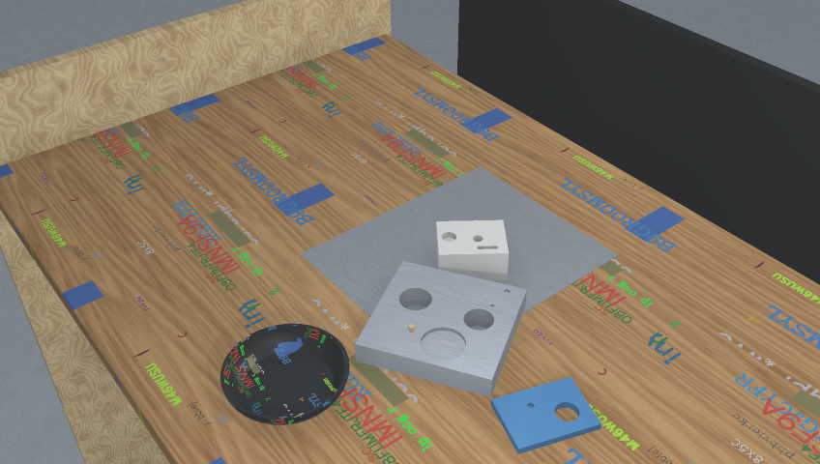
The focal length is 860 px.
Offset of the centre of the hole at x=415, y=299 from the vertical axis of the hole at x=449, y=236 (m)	0.105 meters
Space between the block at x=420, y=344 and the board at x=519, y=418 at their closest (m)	0.009 meters
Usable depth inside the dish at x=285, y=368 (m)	0.026 meters
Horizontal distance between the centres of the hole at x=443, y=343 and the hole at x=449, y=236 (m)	0.169 meters
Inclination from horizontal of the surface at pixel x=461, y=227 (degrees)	0 degrees
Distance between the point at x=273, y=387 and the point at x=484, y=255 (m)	0.300 meters
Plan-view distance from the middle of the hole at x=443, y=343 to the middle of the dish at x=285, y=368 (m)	0.174 meters
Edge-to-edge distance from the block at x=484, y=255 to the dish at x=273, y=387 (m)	0.172 meters
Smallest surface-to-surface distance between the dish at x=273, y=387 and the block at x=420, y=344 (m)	0.014 meters
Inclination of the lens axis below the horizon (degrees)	38 degrees
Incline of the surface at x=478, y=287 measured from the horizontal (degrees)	0 degrees
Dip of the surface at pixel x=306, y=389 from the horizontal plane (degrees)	0 degrees
